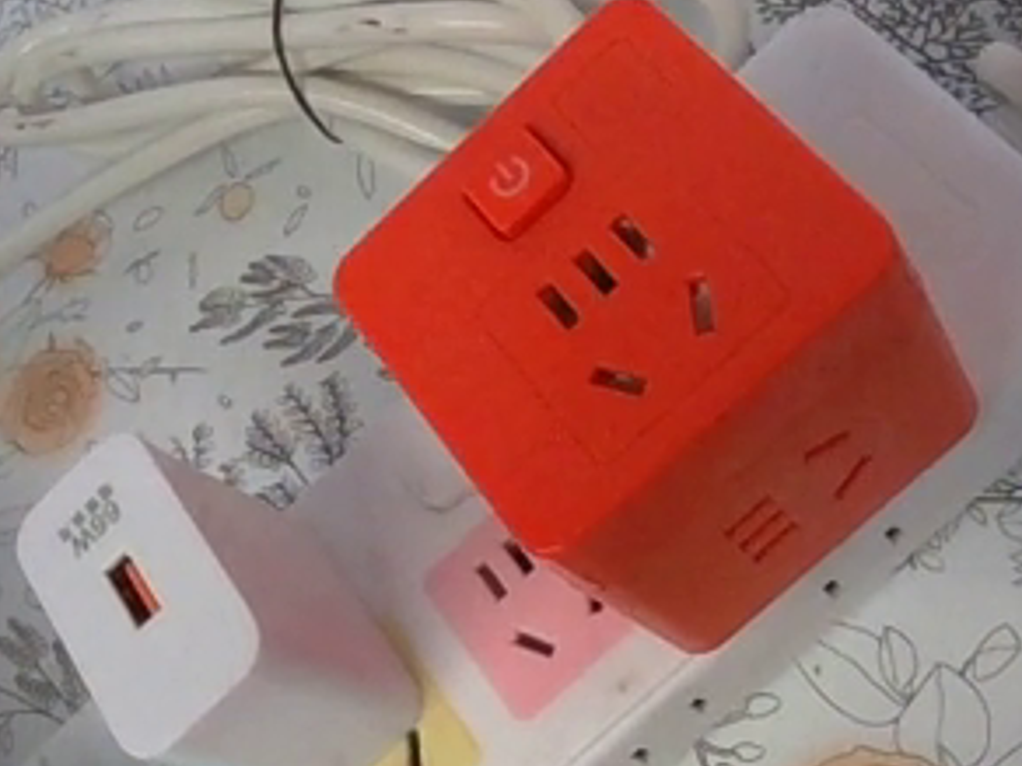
Drawing a vertical divider line midway between the white USB charger and the red cube adapter, which side of it is the red cube adapter on, left or right? -> right
If the white USB charger gets towed away from the middle of the image, which side goes first, right or left? -> left
Discarding the one that sits higher in the picture, which of the red cube adapter or the white USB charger is kept? -> the white USB charger
